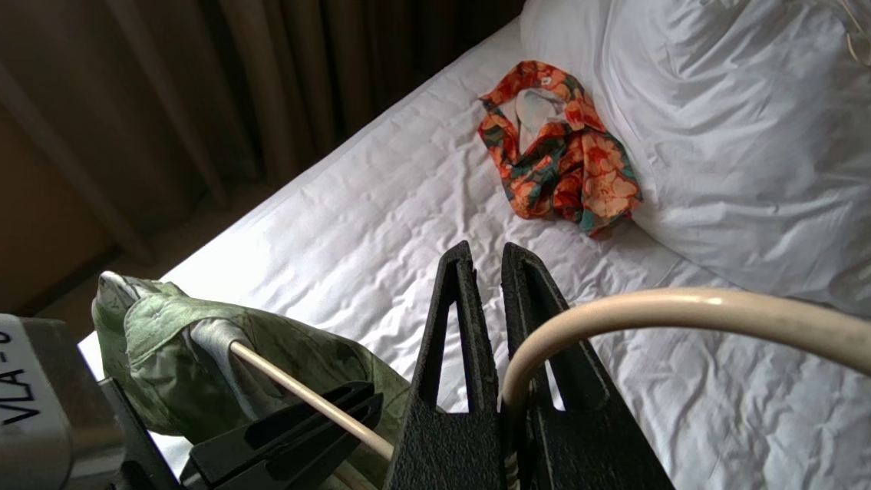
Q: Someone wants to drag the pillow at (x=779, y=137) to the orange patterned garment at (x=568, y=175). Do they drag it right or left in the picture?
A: left
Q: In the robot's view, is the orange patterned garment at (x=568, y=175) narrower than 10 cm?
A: No
